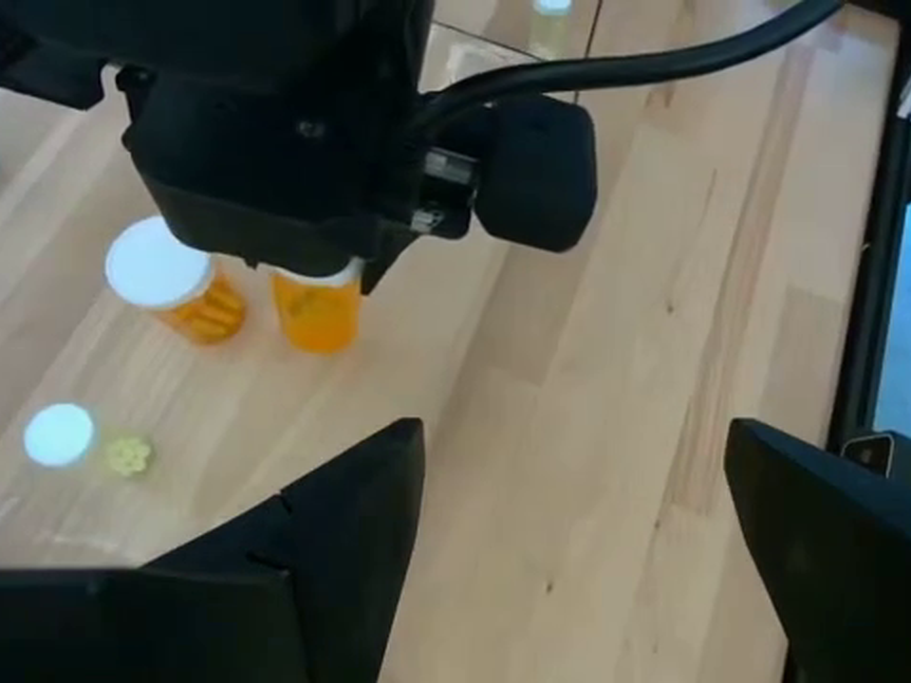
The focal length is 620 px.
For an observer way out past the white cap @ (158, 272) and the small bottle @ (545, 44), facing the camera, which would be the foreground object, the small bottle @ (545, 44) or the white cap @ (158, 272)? The small bottle.
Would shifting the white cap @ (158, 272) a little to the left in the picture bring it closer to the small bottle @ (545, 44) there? No.
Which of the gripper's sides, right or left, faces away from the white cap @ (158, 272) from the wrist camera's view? Right.
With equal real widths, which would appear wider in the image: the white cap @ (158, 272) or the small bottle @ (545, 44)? The white cap.
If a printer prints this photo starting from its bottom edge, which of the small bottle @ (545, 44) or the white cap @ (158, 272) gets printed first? The white cap.
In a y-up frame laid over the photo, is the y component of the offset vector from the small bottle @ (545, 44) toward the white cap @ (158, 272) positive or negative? Negative.
